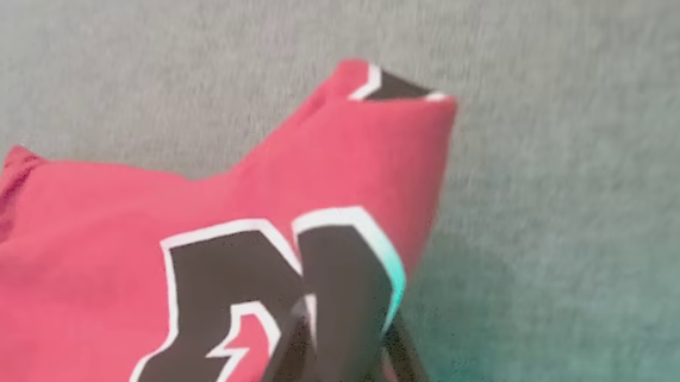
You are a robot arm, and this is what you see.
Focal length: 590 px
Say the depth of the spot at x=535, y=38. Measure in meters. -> The depth is 0.131 meters.
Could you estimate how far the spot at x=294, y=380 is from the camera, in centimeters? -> Close to 7.9 centimeters.
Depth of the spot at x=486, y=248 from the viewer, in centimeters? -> About 12.0 centimeters.
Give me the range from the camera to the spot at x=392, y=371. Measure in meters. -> I'd say 0.083 meters.
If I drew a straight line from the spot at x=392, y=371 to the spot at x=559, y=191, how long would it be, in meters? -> About 0.055 meters apart.
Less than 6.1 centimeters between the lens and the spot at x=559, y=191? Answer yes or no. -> No.
